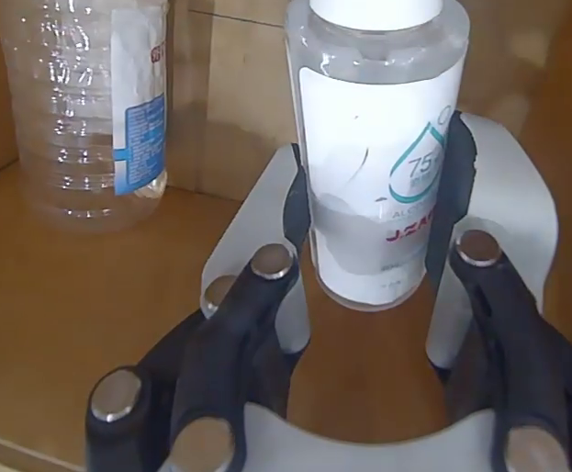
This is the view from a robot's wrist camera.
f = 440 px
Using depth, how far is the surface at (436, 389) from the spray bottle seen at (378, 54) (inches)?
5.9 inches
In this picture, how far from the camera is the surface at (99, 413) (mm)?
79 millimetres
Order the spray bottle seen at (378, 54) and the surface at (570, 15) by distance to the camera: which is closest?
The spray bottle seen at (378, 54)
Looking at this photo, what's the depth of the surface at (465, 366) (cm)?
8.0 centimetres
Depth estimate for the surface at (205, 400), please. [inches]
2.9 inches
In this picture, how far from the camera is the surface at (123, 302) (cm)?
22.0 centimetres
